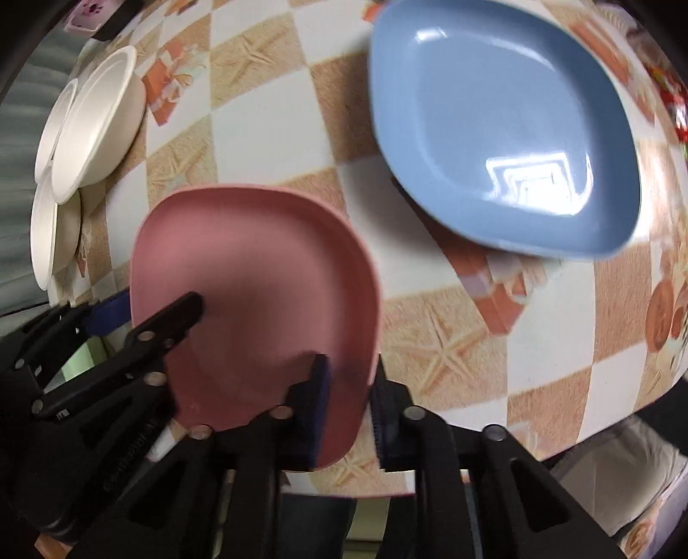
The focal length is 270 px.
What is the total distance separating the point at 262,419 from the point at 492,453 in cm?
7.3

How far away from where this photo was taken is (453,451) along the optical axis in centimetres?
6.1

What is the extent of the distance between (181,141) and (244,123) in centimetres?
6.8

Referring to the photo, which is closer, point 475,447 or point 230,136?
point 475,447

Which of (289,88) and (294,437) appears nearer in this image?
(294,437)

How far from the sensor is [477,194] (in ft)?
0.432

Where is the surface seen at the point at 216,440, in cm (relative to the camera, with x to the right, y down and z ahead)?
(-4.2, 4.8, 6.9)

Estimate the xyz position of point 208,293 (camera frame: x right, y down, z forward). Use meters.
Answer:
(-0.081, 0.001, 0.142)

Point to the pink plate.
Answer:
(254, 275)

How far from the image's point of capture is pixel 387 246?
0.152 metres

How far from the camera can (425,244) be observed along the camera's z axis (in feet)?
0.482

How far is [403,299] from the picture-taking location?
0.510 feet

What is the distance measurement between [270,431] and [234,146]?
0.610 feet

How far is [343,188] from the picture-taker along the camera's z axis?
0.152 meters

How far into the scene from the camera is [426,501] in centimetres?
4.6

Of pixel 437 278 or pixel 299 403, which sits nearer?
pixel 299 403

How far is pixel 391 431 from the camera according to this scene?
0.076 meters

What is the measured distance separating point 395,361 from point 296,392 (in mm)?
84
